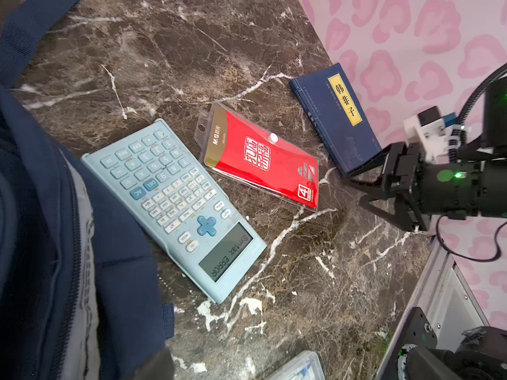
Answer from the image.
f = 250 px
If y increases upward from the bottom of the image, is the y of the red packet seen at x=244, y=152 minus the y of the book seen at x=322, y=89 positive or negative?
Answer: negative
Looking at the front of a transparency of this image, is the book on the left or right of the red packet seen at x=244, y=152?
Answer: right
In a horizontally flipped copy of this photo, is the red packet seen at x=244, y=152 to the right or left of the book?
Answer: right
